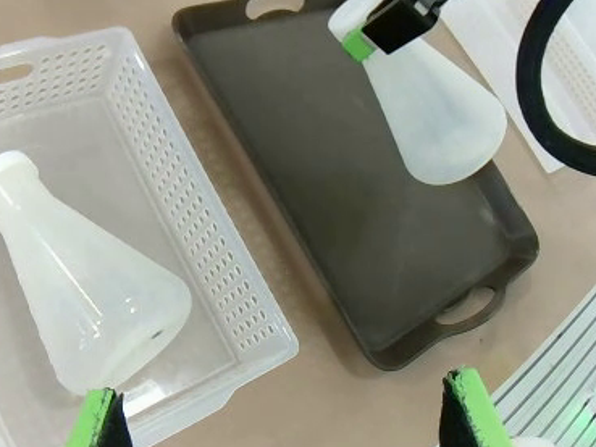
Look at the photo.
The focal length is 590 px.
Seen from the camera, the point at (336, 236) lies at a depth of 21.1 in.
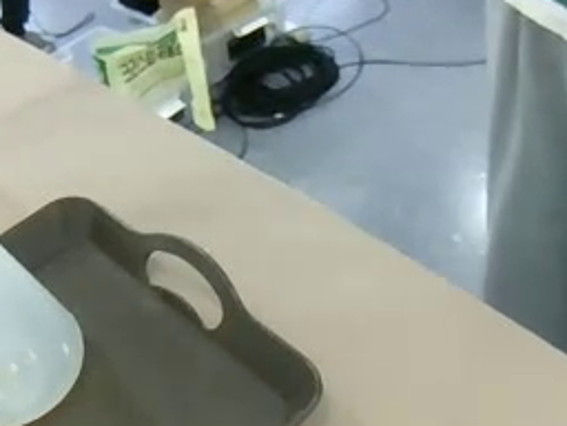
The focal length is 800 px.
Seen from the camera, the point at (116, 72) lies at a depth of 77.6 in.
